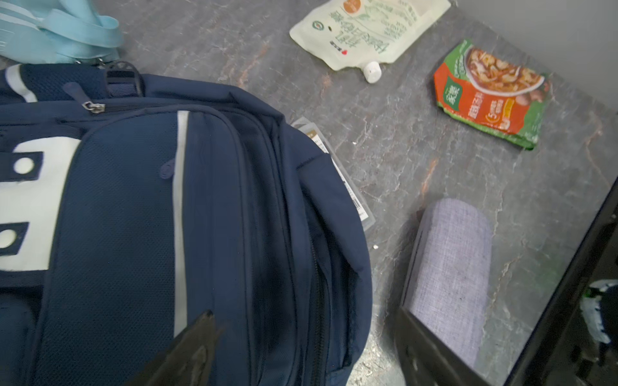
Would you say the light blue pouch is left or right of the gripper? Left
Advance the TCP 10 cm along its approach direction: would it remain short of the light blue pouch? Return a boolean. True
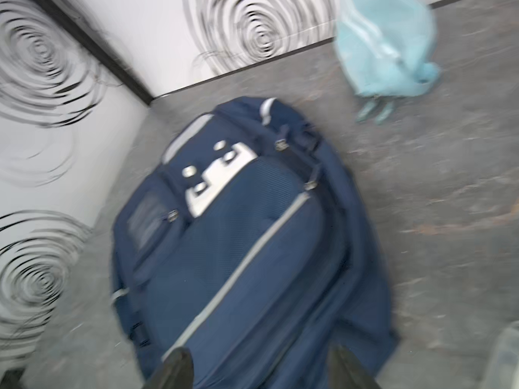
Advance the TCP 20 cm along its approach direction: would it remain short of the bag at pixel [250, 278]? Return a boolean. False
